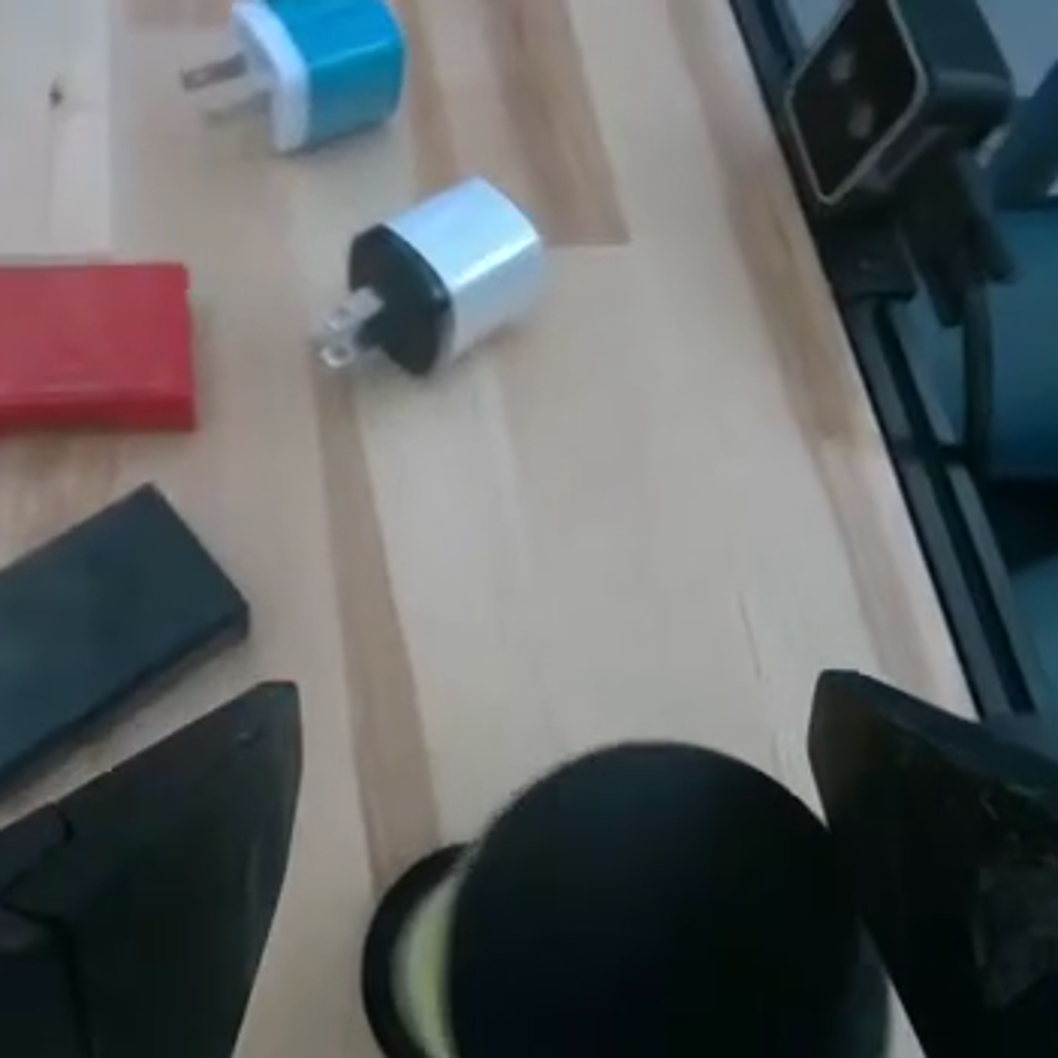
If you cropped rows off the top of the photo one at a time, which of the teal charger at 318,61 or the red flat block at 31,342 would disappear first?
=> the teal charger
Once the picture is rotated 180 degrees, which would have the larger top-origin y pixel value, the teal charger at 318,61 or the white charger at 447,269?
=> the teal charger
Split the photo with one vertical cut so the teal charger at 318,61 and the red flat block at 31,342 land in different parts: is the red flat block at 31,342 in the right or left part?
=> left
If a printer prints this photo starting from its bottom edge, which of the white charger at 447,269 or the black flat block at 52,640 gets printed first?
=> the black flat block
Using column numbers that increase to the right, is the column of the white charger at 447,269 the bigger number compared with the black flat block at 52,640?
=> yes
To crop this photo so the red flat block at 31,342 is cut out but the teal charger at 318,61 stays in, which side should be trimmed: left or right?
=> left
